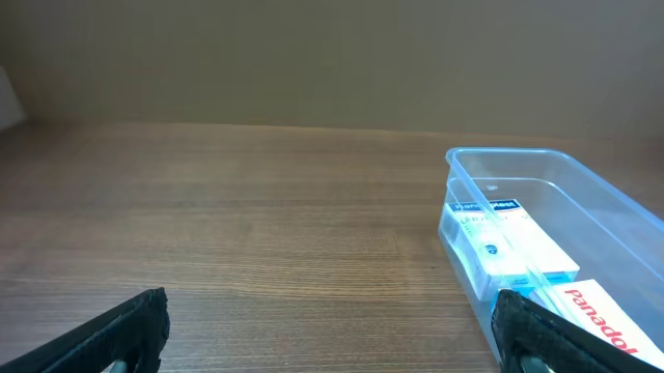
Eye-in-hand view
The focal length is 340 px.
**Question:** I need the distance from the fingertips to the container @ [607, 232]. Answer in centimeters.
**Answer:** 32.8cm

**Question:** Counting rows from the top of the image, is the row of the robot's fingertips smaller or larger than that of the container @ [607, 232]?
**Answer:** larger

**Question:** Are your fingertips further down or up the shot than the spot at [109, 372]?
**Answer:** up

